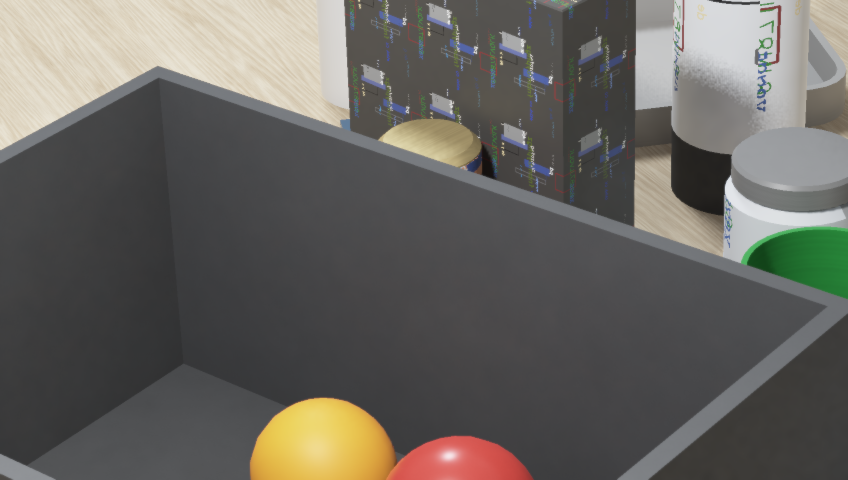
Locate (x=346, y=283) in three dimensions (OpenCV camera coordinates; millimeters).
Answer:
(-38, 21, 1348)

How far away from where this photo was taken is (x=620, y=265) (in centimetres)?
122.9

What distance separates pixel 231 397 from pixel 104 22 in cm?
47.7

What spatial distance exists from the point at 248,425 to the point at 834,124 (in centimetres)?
46.1

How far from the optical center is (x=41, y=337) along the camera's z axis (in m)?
1.36

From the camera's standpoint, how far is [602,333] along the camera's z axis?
1253mm

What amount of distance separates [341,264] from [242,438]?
0.367ft

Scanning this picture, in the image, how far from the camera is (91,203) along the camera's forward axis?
1.36m

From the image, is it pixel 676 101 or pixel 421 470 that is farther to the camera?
pixel 676 101

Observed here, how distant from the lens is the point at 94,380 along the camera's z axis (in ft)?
4.59

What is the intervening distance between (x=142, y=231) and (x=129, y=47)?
0.42m

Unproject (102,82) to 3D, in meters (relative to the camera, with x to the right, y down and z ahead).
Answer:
(-0.203, -0.099, 1.753)

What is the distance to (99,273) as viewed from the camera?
4.523ft

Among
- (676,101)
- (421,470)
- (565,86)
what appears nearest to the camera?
(421,470)

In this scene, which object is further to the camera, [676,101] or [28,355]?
[676,101]

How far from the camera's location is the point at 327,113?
5.597 feet

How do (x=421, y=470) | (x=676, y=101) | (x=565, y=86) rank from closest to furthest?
(x=421, y=470), (x=565, y=86), (x=676, y=101)

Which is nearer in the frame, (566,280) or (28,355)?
(566,280)

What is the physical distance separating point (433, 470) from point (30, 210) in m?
0.25

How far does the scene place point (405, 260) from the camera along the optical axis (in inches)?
51.77

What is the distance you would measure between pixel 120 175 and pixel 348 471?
20.6cm

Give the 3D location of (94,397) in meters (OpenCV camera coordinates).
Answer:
(-0.167, 0.080, 1.404)

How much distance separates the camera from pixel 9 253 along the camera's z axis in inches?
52.01
